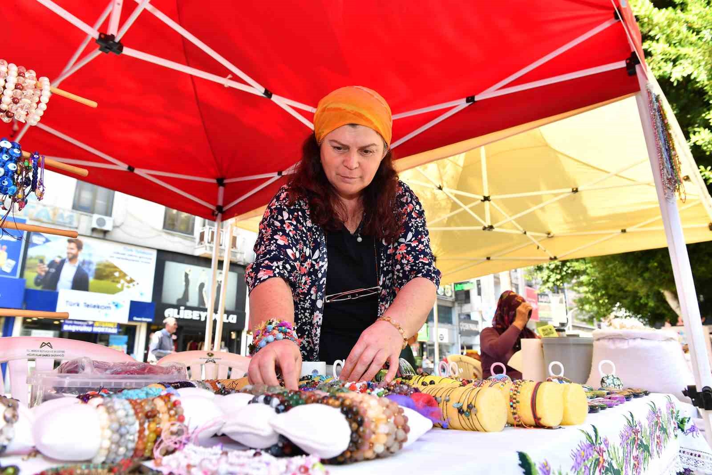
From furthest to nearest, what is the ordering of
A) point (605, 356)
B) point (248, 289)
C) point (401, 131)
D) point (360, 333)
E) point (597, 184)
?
point (597, 184) > point (401, 131) > point (605, 356) > point (360, 333) > point (248, 289)

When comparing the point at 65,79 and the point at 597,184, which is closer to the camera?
the point at 65,79

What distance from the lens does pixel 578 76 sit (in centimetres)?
246

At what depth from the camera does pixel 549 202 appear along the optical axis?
5.07 metres

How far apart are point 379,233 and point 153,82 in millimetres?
2370

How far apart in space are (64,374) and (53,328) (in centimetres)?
1273

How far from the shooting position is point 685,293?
2.16 meters

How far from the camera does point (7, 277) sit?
1063cm

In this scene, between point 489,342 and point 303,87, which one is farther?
point 489,342

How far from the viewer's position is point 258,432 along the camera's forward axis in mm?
473

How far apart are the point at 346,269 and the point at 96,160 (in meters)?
2.86

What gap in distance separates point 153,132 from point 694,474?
348 cm

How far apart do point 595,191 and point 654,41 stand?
7.11ft

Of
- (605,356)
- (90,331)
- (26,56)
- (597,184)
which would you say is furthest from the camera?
(90,331)

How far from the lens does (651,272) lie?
744 cm

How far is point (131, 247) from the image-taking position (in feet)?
44.2

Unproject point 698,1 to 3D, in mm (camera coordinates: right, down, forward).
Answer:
(3869, -2659, 5316)

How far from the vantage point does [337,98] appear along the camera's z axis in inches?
50.0

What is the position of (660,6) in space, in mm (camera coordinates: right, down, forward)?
(3970, -3013, 6141)

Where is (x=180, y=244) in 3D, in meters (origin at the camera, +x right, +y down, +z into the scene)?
(-5.47, 0.22, 14.73)

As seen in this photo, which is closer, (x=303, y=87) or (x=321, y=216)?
(x=321, y=216)

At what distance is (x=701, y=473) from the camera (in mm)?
1406

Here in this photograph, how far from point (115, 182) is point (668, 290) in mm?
7899
